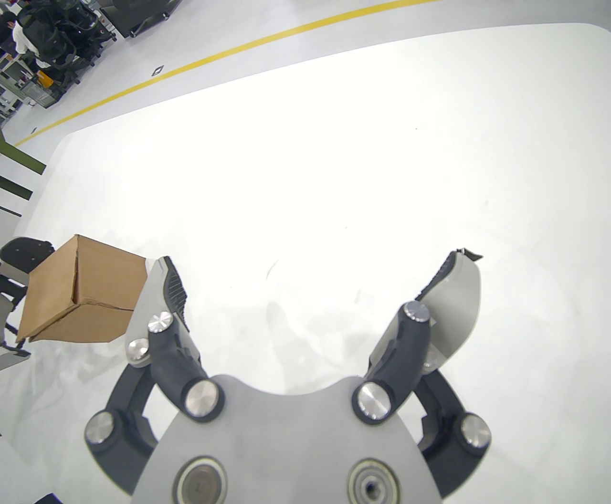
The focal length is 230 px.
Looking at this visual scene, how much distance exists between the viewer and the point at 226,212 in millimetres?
265

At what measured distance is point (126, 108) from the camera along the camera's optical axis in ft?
6.710

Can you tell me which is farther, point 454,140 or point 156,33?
point 156,33

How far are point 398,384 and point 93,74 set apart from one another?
4762 millimetres

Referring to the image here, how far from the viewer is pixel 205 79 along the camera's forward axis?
1676mm

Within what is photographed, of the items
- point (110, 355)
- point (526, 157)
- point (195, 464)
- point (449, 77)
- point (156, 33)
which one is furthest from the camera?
point (156, 33)

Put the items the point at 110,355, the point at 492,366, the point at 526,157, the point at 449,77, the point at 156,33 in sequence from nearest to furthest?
the point at 492,366
the point at 526,157
the point at 449,77
the point at 110,355
the point at 156,33

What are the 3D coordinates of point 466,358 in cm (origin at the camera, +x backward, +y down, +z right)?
(-14.9, 8.0, 11.7)

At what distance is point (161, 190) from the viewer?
1.050ft

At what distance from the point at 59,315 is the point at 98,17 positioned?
524.9 centimetres

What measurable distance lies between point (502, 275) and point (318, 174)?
17.9 centimetres

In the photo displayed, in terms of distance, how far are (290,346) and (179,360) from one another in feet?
0.455

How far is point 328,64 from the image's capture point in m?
0.289

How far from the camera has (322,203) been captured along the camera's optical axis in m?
0.227

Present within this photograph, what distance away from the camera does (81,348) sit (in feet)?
0.904

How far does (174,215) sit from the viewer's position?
29.3 cm

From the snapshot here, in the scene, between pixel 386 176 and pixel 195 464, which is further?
pixel 386 176

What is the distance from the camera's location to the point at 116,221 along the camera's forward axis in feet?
1.095

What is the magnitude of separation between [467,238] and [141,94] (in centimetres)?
278.0

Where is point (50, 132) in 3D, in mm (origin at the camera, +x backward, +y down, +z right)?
(-2806, -1468, -3285)

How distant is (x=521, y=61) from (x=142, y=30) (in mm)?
4707

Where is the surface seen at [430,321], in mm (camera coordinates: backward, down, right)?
(-76, 27, 46)

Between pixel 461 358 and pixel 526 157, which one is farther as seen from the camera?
pixel 526 157
